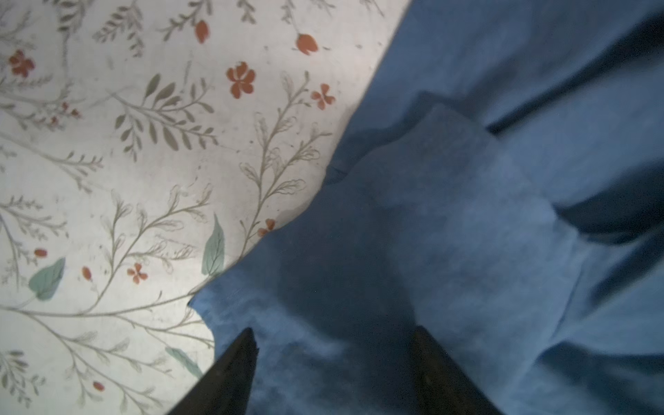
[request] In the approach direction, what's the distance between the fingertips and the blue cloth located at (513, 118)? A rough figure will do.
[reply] ~5 centimetres
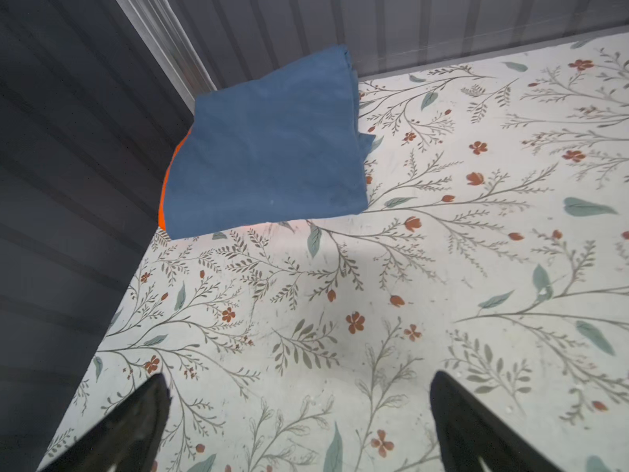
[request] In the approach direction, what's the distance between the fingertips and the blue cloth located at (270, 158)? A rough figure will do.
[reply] ~24 centimetres
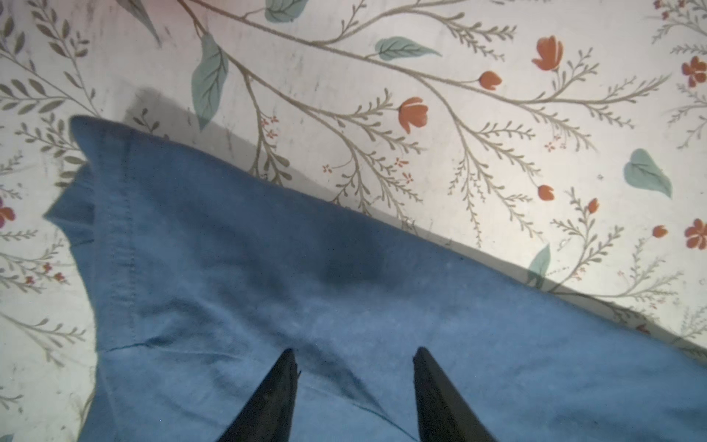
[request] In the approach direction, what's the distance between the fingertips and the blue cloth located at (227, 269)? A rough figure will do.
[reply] ~3 centimetres
